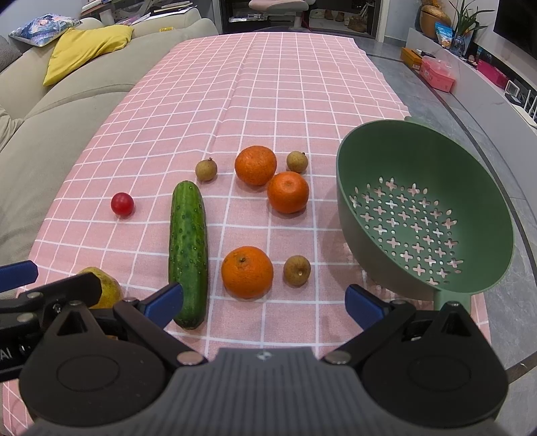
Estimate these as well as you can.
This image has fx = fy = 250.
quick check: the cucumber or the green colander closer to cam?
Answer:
It looks like the cucumber is nearer.
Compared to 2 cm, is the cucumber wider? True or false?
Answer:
true
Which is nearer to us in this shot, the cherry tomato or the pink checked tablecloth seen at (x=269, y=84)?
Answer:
Should be the cherry tomato.
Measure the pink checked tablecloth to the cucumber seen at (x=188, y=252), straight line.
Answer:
Estimated: 38.9 cm.
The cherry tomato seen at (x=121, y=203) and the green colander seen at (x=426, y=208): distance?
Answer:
That's roughly 36.8 cm.
